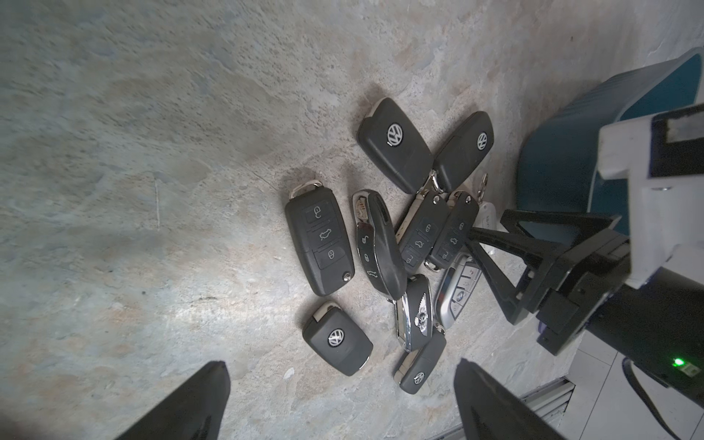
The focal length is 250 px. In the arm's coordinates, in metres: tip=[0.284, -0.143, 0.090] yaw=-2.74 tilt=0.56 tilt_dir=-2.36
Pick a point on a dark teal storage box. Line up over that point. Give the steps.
Dark teal storage box: at (564, 152)
Where the gripper would land: (281, 283)
Offset right in the image ≈ 0.244 m
Offset up in the image ≈ 0.078 m
Image right, in the arm's axes = (cos(yaw), sin(yaw)) = (cos(-2.74), sin(-2.74)) = (-0.920, -0.391)
Image up, in the arm's axes = (-sin(yaw), cos(yaw)) = (0.391, -0.920)
Move = offset right * image right + offset up * image up = 0.244 * (-0.920, -0.391) + 0.078 * (0.391, -0.920) = (-0.194, -0.167) m
Goal = tip + move = (0.284, -0.143) + (-0.194, -0.167) = (0.090, -0.310) m
Distance to move = sqrt((-0.194)^2 + (-0.167)^2) = 0.256 m
Lined up before moving (within 0.02 m)? 0.256 >= 0.02, so no
